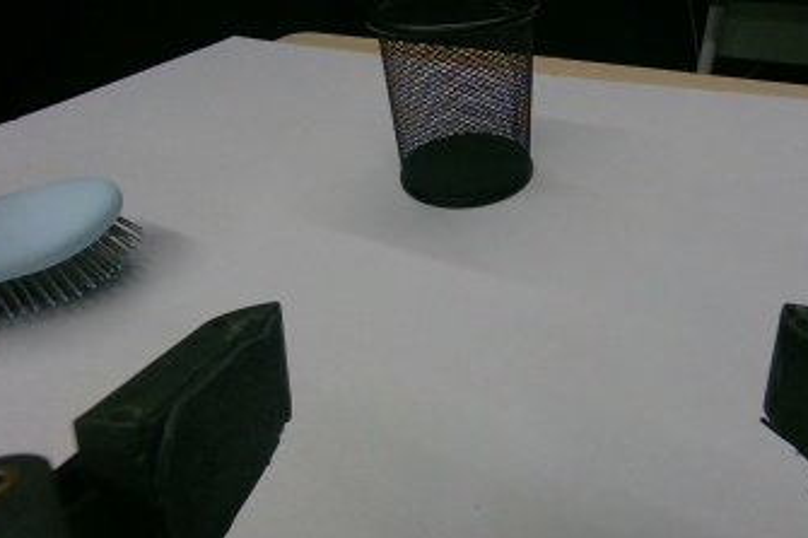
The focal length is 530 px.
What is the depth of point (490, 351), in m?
0.221
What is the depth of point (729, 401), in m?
0.195
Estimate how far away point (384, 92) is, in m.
0.443
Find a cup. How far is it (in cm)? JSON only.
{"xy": [457, 44], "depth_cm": 24.4}
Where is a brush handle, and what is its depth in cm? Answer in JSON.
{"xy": [37, 223], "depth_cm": 25.1}
